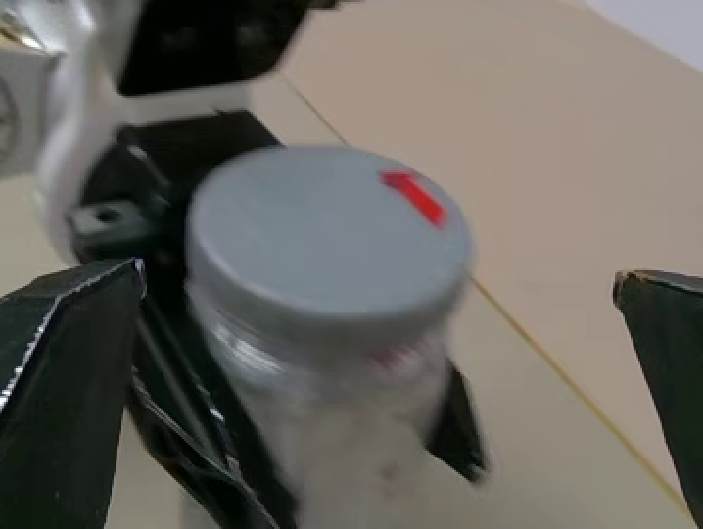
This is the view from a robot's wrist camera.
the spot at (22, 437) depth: 0.064 metres
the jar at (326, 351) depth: 0.122 metres
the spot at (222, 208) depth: 0.137 metres
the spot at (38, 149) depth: 0.228 metres
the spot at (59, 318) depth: 0.073 metres
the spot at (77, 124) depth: 0.179 metres
